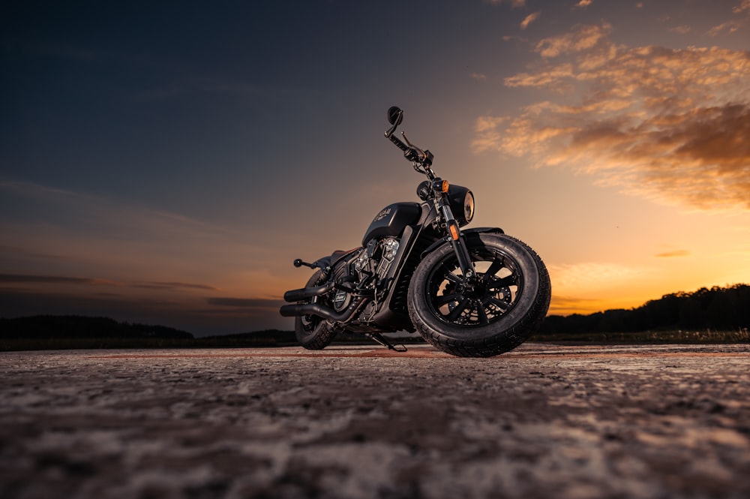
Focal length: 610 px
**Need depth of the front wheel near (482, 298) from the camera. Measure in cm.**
roughly 314 cm

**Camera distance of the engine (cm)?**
roughly 386 cm

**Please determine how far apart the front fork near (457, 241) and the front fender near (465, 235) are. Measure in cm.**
roughly 9 cm

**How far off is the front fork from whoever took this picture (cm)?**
roughly 321 cm

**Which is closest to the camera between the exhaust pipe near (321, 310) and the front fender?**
the front fender

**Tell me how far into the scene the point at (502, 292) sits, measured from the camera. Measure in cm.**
roughly 313 cm

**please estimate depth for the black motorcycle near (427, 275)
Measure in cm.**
roughly 324 cm

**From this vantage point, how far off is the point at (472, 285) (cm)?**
roughly 313 cm

